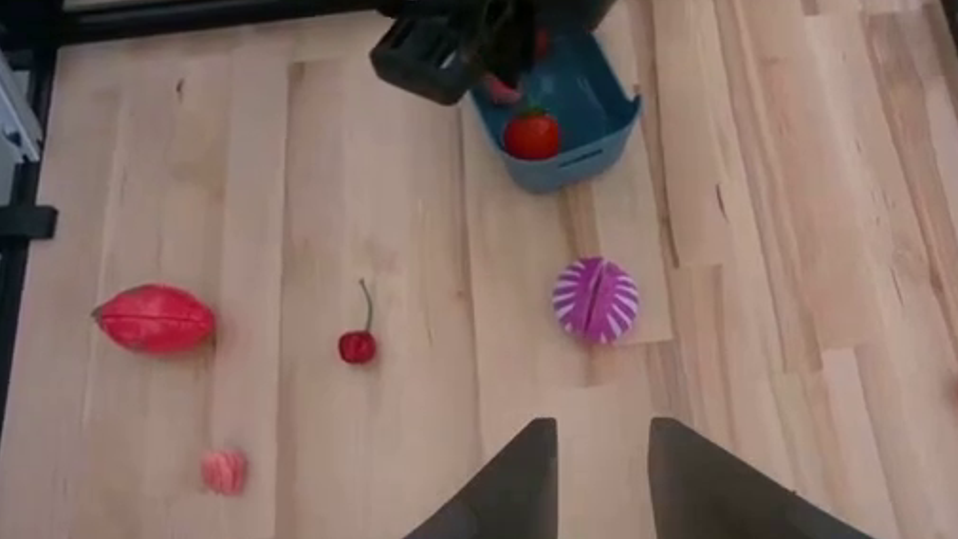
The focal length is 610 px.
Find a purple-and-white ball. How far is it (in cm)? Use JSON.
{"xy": [598, 298], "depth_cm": 39.2}
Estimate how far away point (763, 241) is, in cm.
43.7
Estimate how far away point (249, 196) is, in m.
0.466
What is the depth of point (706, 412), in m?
0.406
